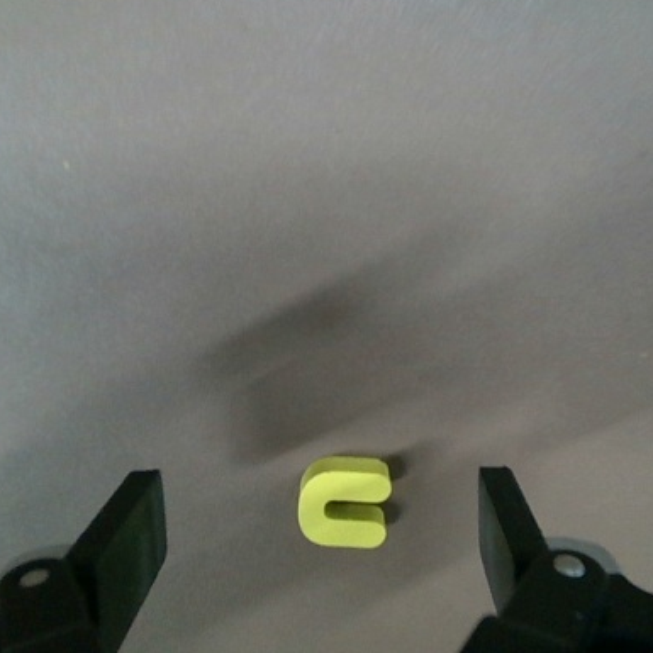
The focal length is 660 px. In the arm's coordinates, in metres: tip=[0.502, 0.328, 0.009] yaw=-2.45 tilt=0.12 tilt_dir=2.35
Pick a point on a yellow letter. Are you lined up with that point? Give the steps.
Yellow letter: at (340, 484)
Spot straight below the gripper: (323, 470)
Offset right in the picture: about 0.005 m
Offset up in the picture: about -0.004 m
Picture right, in the arm's axes = (cos(yaw), sin(yaw)) = (cos(-2.45), sin(-2.45)) = (-0.770, -0.638)
Picture up, in the arm's axes = (-sin(yaw), cos(yaw)) = (0.638, -0.770)
Move = offset right * picture right + offset up * picture up = 0.005 * (-0.770, -0.638) + (-0.004) * (0.638, -0.770) = (-0.006, 0.000) m
Target = tip + move = (0.502, 0.328) + (-0.006, 0.000) = (0.496, 0.328) m
Distance to move = sqrt((-0.006)^2 + 0.000^2) = 0.006 m
Lined up (within 0.02 m)? 0.006 < 0.02, so yes
